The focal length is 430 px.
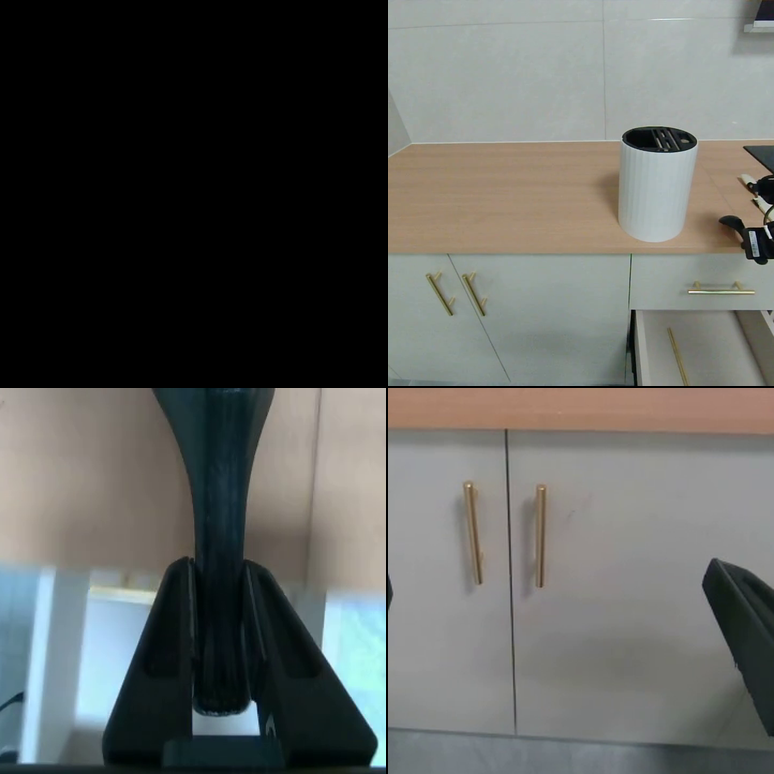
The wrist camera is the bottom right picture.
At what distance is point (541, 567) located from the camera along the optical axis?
529mm

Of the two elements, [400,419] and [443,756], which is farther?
[443,756]

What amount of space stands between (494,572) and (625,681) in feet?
1.09

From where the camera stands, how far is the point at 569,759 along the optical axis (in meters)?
0.99

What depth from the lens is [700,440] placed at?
1.497ft

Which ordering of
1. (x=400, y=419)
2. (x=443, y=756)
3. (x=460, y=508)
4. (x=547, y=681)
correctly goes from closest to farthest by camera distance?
1. (x=400, y=419)
2. (x=460, y=508)
3. (x=547, y=681)
4. (x=443, y=756)

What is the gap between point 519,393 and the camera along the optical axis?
0.46 meters

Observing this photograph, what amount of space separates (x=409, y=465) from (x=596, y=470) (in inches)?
8.08

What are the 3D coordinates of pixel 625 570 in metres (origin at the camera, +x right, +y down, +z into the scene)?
(0.056, -0.013, 0.577)

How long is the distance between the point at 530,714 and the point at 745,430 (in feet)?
2.04

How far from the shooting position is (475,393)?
45.7cm

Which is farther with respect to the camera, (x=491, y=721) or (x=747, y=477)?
(x=491, y=721)

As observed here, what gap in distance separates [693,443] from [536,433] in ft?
0.53

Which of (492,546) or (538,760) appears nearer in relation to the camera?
(492,546)

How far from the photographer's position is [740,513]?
52.6 centimetres

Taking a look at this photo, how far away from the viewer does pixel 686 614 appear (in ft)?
2.11

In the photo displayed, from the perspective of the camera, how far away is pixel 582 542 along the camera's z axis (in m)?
0.54

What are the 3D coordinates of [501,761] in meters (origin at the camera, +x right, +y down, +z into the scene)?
(-0.190, 0.425, 0.966)

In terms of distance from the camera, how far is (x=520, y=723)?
855mm

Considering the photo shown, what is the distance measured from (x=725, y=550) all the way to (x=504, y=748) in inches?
28.05

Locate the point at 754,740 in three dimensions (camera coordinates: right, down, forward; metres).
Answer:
(0.349, 0.327, 0.911)

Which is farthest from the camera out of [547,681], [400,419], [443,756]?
[443,756]

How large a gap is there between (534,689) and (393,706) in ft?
0.96
